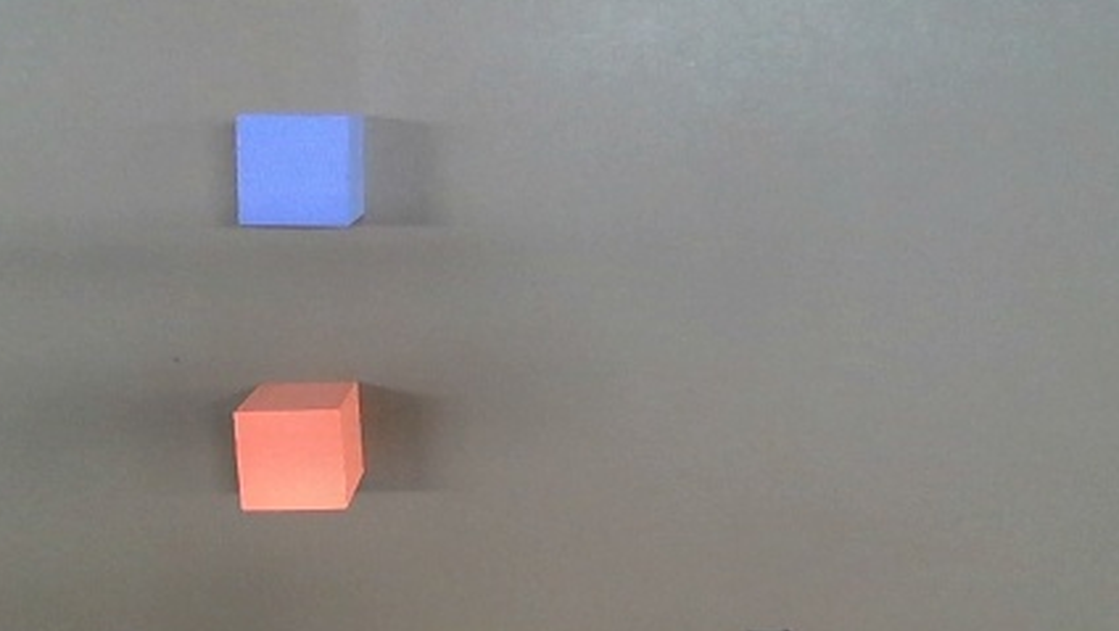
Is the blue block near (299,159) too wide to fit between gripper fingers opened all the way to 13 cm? no
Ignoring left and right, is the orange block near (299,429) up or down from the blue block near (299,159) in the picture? down
